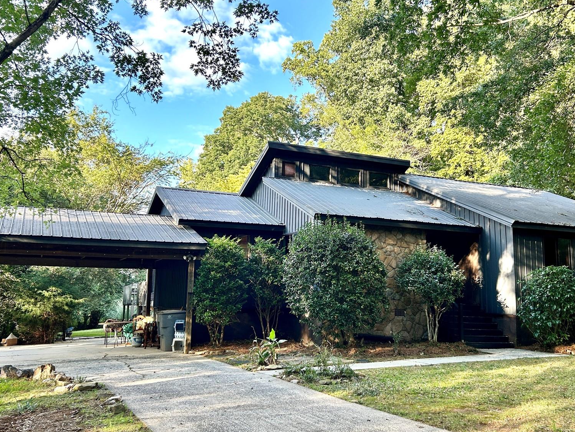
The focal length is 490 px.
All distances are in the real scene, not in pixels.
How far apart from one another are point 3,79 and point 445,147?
71.3 ft

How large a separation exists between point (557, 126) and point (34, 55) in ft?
32.1

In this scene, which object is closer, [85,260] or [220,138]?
[85,260]

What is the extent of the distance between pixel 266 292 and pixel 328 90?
24875 millimetres

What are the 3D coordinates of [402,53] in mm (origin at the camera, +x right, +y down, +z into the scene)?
(1836, -2579, 7664)

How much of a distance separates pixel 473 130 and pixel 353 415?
41.4 ft

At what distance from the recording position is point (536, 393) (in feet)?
20.8

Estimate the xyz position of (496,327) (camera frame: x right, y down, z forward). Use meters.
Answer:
(5.41, 2.87, 12.47)

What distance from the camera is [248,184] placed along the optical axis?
1665 cm

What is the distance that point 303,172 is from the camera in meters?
15.9

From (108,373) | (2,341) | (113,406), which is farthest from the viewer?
(2,341)

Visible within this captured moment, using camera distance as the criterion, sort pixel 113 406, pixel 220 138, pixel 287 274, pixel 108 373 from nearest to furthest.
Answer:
pixel 113 406 < pixel 108 373 < pixel 287 274 < pixel 220 138

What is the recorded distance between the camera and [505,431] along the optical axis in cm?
461

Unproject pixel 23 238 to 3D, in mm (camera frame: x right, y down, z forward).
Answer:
(-5373, 442, 10456)

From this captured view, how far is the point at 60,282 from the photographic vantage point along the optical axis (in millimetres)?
22085

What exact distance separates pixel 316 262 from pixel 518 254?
5.54 metres

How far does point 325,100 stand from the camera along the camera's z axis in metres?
35.0

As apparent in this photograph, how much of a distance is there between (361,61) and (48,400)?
89.5ft

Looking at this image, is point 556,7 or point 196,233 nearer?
point 556,7

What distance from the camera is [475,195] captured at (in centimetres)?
1521

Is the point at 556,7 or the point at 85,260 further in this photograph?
the point at 85,260

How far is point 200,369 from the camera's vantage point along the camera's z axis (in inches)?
356

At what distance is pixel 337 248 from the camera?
416 inches
